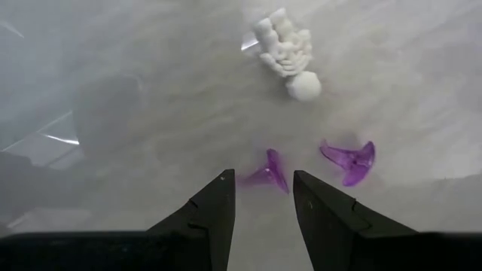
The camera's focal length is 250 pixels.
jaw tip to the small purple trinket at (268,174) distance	0.8 cm
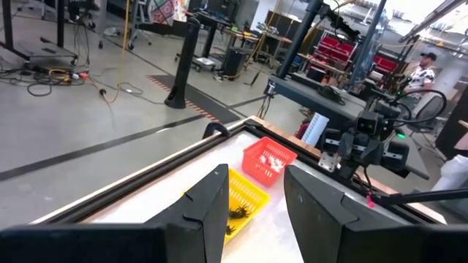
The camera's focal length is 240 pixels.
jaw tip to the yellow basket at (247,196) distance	40.2 cm
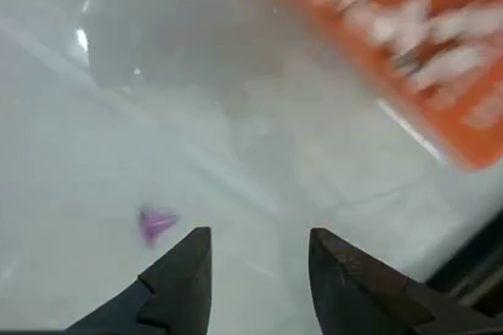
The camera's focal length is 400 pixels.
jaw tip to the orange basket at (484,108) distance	14.4 cm
